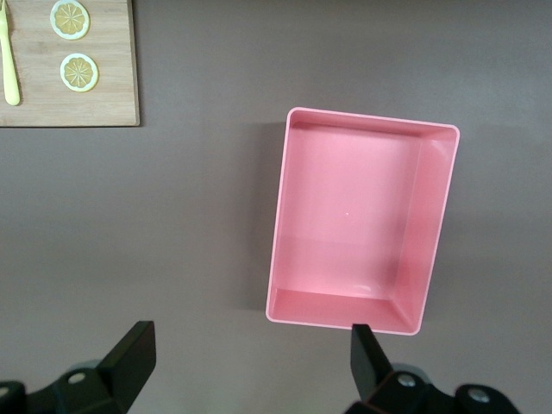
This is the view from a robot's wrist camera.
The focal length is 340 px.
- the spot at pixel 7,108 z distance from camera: 541 millimetres
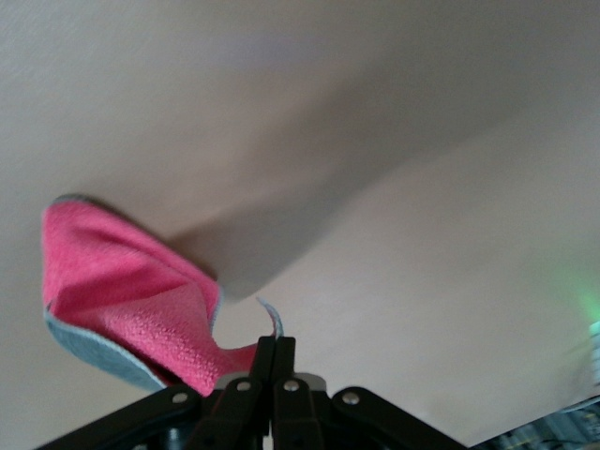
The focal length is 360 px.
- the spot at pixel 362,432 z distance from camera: 99 millimetres
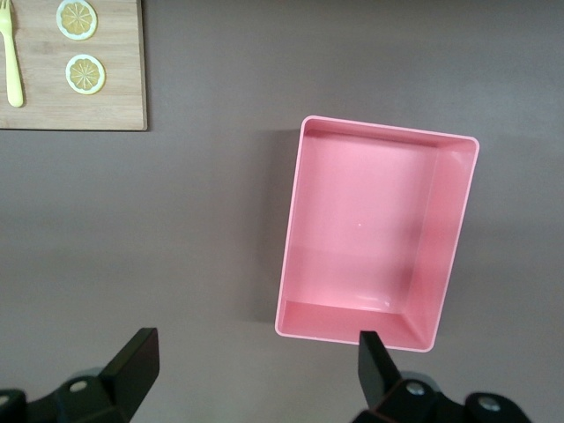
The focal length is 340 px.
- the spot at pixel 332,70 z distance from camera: 532 millimetres
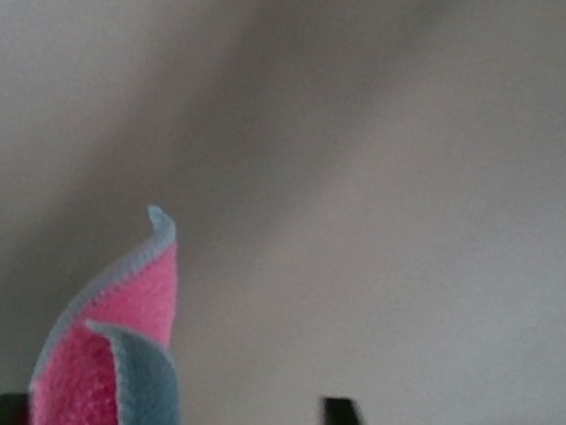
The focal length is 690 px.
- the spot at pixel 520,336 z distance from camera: 480 millimetres
